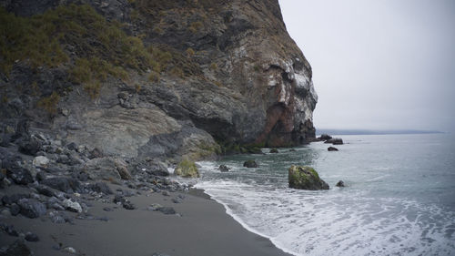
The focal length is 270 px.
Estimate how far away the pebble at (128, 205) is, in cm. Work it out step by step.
Edges: (122, 204), (135, 207)
Actual span ≈ 30.5 cm
Apparent span = sqrt((135 - 122)^2 + (207 - 204)^2) = 13 px
Distance = focal length * actual span / apparent span = 270 * 30.5 / 13 = 633.5 cm
